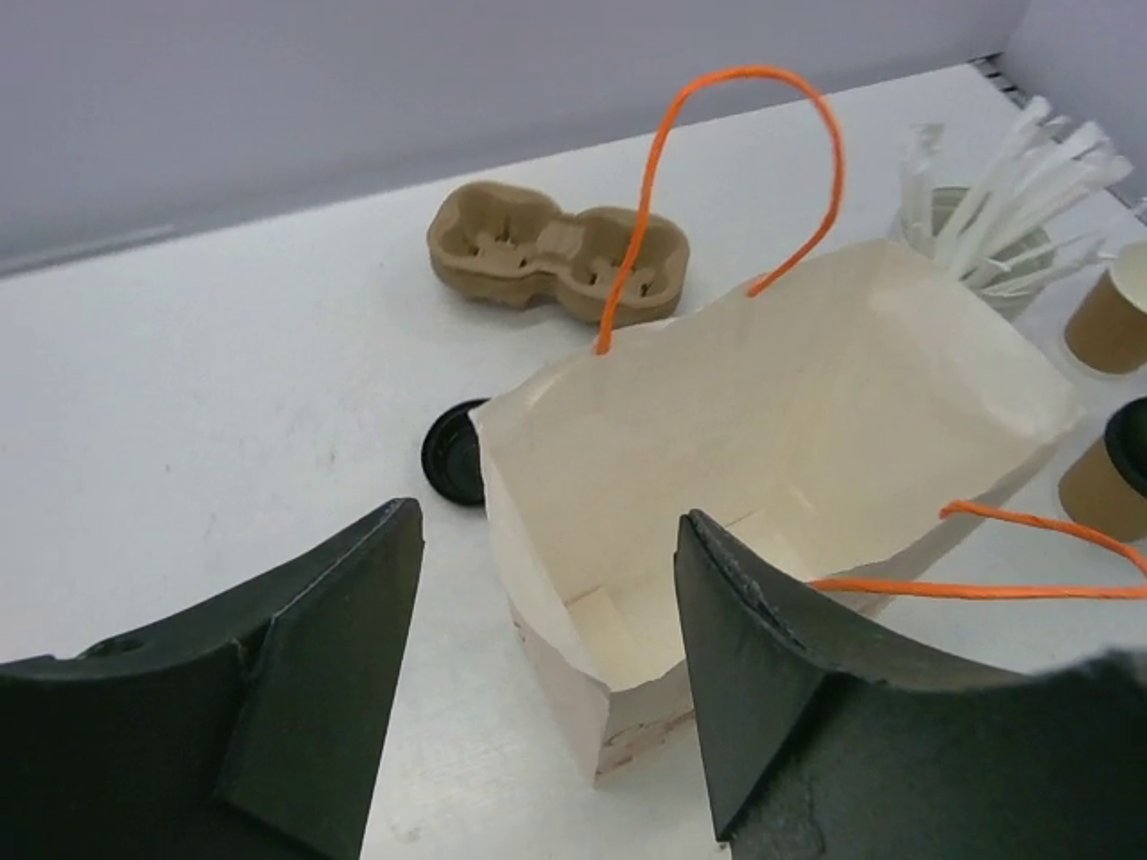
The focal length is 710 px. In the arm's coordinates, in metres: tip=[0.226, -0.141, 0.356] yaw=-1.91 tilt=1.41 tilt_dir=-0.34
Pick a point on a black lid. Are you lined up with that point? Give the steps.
Black lid: at (452, 466)
Going straight down, the gripper lands at: (545, 739)
Gap right in the image ~ -0.078 m
Gap up in the image ~ 0.194 m
Image right, in the arm's axes = (cos(yaw), sin(yaw)) = (cos(-1.91), sin(-1.91)) = (-0.333, -0.943)
Image up, in the arm's axes = (-sin(yaw), cos(yaw)) = (0.943, -0.333)
Move = gap right * image right + gap up * image up = -0.078 * (-0.333, -0.943) + 0.194 * (0.943, -0.333) = (0.209, 0.009) m
New position = tip + move = (0.226, -0.141) + (0.209, 0.009) = (0.435, -0.132) m
Distance to move = sqrt(0.209**2 + 0.009**2) = 0.209 m
Lined up (within 0.02 m)? 0.209 >= 0.02, so no
